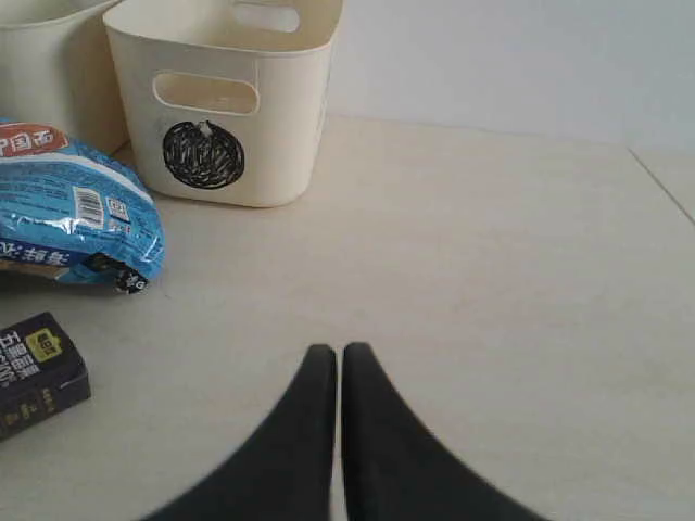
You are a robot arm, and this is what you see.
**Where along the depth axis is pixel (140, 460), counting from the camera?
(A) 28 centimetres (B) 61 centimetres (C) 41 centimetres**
(A)

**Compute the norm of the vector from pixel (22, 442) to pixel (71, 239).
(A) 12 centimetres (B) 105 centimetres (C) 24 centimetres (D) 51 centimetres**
(A)

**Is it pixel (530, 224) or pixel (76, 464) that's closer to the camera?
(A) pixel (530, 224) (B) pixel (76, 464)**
(B)

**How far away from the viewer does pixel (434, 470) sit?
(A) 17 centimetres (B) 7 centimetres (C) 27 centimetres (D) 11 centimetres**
(B)

